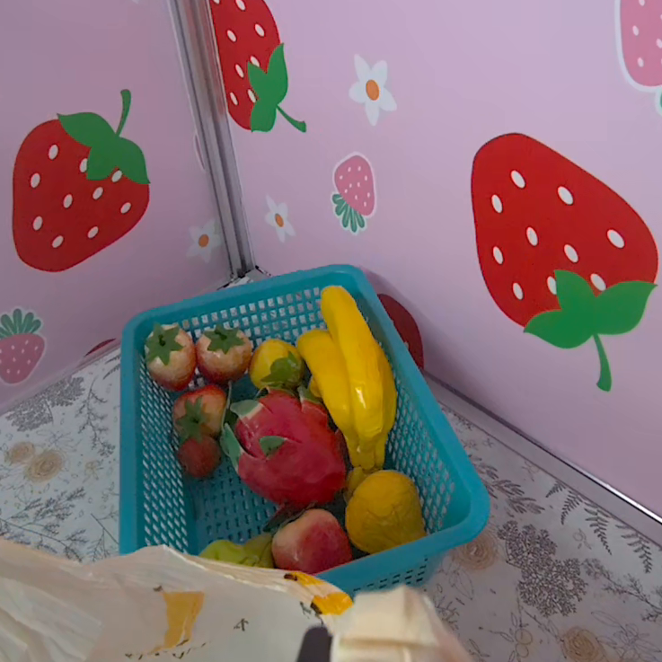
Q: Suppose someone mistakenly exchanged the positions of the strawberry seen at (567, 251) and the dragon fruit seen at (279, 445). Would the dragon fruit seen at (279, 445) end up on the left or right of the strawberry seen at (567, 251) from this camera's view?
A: Right.
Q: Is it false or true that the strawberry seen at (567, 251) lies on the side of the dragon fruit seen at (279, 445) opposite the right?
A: False.
